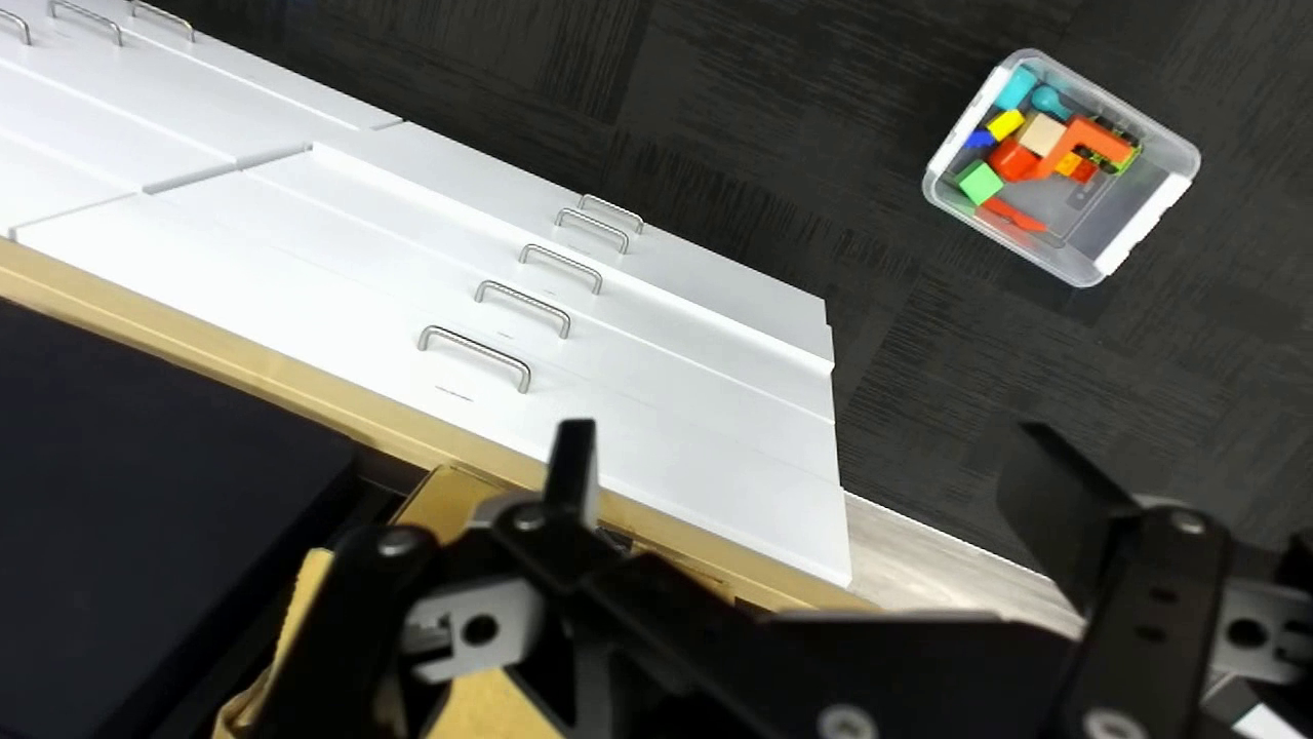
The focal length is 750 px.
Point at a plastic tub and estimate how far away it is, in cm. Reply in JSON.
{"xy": [1101, 214], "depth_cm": 126.8}
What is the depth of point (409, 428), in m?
0.618
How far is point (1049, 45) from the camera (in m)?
1.208
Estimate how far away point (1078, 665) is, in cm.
7.8
